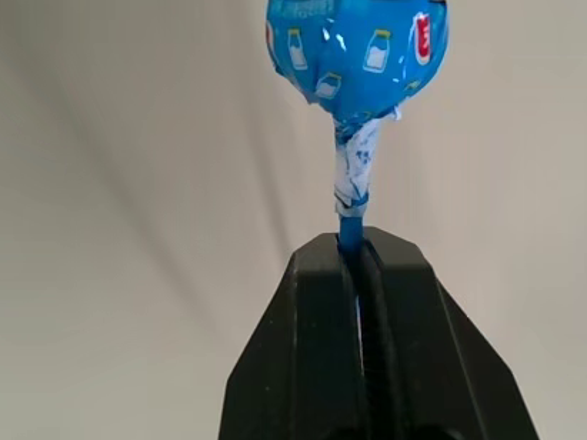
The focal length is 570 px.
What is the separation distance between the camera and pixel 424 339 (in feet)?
0.221

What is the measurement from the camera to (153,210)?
0.466 feet

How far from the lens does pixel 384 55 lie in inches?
3.26

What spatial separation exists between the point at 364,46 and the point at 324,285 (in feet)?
0.117

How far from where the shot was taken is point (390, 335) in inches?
2.69

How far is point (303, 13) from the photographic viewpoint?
84mm

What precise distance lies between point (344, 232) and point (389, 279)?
0.016 m

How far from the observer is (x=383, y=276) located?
7.8cm

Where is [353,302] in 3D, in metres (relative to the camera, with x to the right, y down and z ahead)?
(0.008, 0.011, 0.074)

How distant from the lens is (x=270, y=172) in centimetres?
13.8

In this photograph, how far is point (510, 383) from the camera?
65 millimetres

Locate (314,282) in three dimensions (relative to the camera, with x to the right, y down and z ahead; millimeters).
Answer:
(3, 8, 77)

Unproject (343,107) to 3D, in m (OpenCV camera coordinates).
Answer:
(0.008, -0.017, 0.085)

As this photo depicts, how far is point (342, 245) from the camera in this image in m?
0.091
